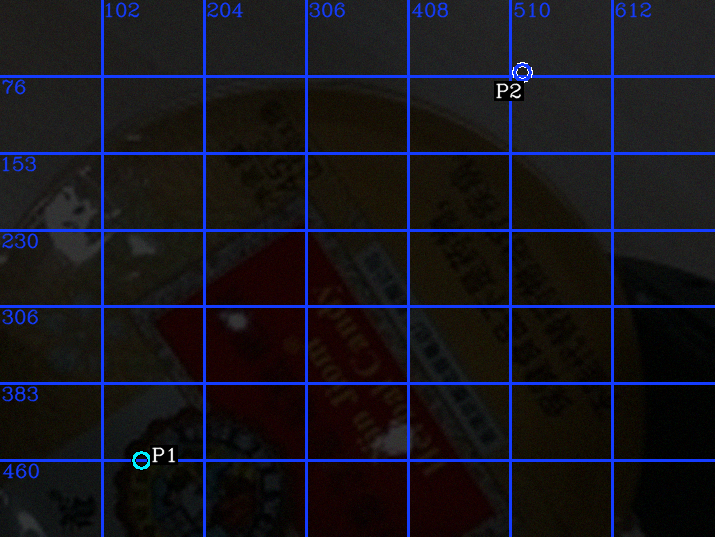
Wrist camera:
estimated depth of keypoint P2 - 19.2 cm
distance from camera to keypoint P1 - 7.1 cm
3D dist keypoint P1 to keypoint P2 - 14.5 cm
